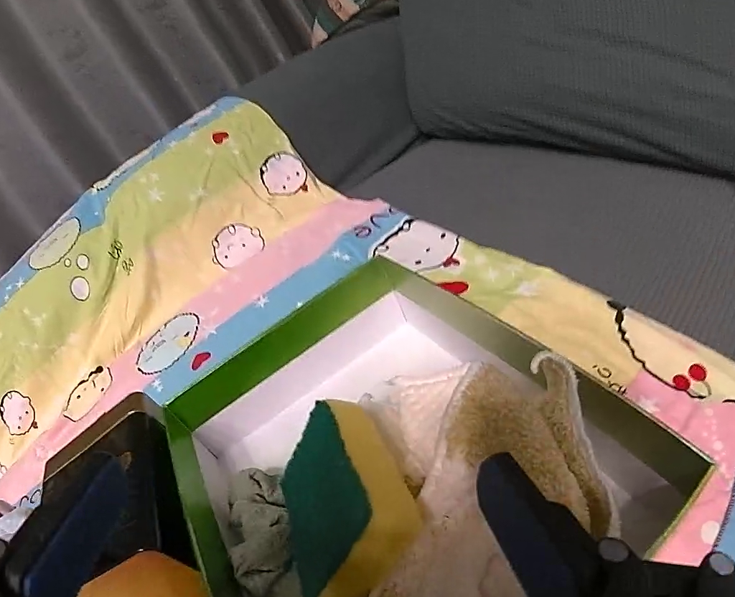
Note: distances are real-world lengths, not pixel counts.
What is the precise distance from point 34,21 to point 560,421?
3.996 feet

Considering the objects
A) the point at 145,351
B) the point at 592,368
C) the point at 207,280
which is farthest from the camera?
the point at 207,280

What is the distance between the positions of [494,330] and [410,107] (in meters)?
0.586

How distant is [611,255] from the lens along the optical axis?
350 mm

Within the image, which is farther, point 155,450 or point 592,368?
point 592,368

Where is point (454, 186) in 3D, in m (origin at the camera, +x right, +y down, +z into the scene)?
(0.116, -0.145, 0.557)

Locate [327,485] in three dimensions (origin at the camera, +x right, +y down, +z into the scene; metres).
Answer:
(-0.017, 0.087, 0.192)

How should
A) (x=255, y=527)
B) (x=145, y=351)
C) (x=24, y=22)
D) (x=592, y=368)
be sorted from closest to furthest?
(x=255, y=527), (x=592, y=368), (x=145, y=351), (x=24, y=22)

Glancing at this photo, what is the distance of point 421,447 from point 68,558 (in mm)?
161

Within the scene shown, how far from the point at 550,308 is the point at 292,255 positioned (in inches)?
12.96

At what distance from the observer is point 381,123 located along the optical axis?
72.5cm

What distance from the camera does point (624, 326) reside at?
0.280 metres

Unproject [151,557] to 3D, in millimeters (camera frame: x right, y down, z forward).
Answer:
(-106, 131, 175)

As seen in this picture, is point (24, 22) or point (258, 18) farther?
point (258, 18)

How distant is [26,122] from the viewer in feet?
2.397

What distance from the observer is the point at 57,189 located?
81.9 centimetres

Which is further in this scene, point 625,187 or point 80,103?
point 80,103

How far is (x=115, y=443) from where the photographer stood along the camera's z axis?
0.802ft

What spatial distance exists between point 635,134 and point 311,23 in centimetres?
99.8

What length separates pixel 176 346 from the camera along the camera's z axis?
0.484m

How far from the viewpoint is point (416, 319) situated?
34.0 centimetres

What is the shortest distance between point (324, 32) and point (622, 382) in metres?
0.908

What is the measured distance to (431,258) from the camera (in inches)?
17.15
